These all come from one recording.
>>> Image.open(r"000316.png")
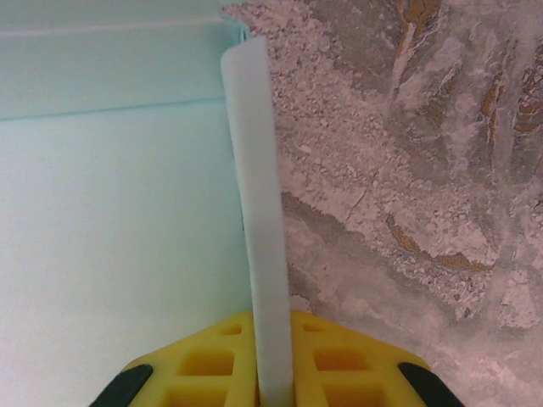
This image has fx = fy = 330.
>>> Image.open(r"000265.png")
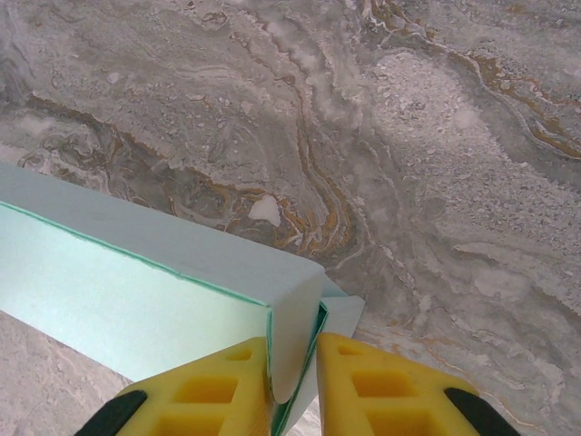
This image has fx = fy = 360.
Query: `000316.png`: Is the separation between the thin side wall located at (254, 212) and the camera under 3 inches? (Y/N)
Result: Y
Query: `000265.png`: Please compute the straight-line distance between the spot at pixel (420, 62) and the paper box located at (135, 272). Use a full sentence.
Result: The distance of the spot at pixel (420, 62) from the paper box located at (135, 272) is about 7.9 inches.
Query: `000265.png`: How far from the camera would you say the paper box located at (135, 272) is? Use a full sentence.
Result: The distance between the lens and the paper box located at (135, 272) is 4.0 inches.
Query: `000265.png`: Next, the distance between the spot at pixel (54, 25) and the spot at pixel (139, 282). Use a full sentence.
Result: In the real scene, the spot at pixel (54, 25) and the spot at pixel (139, 282) are separated by 13.3 inches, point to point.
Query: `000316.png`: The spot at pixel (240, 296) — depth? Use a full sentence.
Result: In camera coordinates, the spot at pixel (240, 296) has a depth of 3.7 inches.
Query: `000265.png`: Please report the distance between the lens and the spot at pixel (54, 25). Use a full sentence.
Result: The scene depth at the spot at pixel (54, 25) is 12.6 inches.
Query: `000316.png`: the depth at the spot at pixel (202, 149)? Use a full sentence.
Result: The scene depth at the spot at pixel (202, 149) is 3.5 inches.
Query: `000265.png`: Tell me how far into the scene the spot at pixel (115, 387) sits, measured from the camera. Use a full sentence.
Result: The z-distance from the camera to the spot at pixel (115, 387) is 8.7 inches.
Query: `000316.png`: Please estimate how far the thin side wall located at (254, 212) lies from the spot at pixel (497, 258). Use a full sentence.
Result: The segment joining the thin side wall located at (254, 212) and the spot at pixel (497, 258) has a length of 3.7 inches.
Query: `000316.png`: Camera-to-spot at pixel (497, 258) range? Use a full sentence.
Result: The camera sees the spot at pixel (497, 258) at a depth of 4.2 inches.
